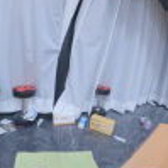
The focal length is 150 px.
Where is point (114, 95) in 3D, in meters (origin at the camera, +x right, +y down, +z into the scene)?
(0.300, 0.109, 1.441)

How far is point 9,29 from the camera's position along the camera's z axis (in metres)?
0.792

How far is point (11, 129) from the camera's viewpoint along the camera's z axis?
87.5 cm

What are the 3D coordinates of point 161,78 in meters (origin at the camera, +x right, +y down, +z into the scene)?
(1.189, -0.132, 2.063)

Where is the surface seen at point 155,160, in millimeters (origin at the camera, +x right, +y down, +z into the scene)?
(1020, 1004, 1698)

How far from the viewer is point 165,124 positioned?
1549mm

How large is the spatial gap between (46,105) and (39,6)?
70.4cm

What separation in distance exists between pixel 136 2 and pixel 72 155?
1.393m

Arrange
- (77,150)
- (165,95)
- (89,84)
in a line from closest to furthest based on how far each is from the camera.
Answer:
1. (77,150)
2. (89,84)
3. (165,95)

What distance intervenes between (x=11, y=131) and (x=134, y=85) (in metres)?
1.211

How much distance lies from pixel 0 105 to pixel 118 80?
3.424ft

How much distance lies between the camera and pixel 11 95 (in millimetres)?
995

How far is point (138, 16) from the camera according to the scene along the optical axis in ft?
4.045

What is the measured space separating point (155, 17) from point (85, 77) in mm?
1220

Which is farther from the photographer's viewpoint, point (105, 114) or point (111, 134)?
point (105, 114)

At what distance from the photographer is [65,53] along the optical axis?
1.031 meters

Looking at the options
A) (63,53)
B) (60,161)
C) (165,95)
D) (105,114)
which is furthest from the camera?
(165,95)

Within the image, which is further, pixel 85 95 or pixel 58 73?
pixel 85 95

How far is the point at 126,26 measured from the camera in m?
1.215

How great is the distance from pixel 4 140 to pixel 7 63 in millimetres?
493

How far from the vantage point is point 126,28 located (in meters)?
1.227

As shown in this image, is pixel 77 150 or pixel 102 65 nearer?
pixel 77 150

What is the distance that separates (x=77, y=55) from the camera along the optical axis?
1.041 meters
